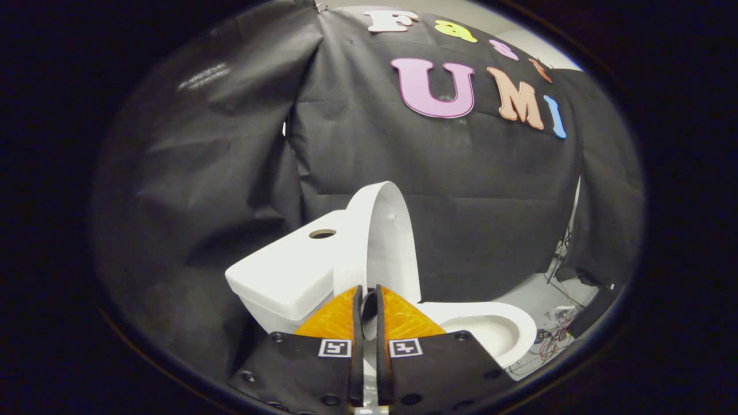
**Compare the depth of the tank at <282, 274> and the spot at <248, 248>. Which is farther?**
The spot at <248, 248>, by depth.

**quick q: the spot at <520, 219> farther from cam than the spot at <492, 289>? (yes/no)**
no

**Depth comparison between the spot at <308, 260> and the spot at <303, 295>: which is farther?**
The spot at <308, 260> is more distant.

**What distance separates the spot at <270, 128> from the camera, in cm?**
I'd estimate 37 cm.

**So how far away from us is the spot at <248, 182> in this picture, in cm?**
It's about 31 cm away.

